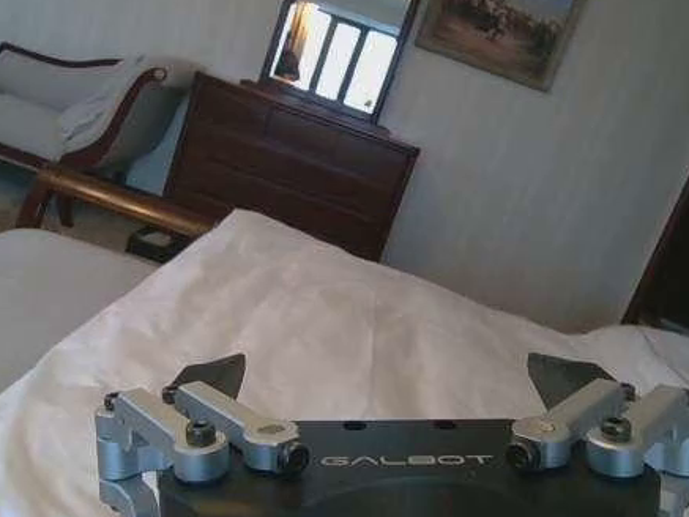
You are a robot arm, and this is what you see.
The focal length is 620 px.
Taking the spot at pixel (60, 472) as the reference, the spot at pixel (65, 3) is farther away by 2.7m.
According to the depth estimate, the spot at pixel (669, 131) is 3.4m from the camera.
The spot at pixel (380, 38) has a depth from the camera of 3.3m.
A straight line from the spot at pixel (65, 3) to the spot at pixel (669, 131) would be 3.4m long.
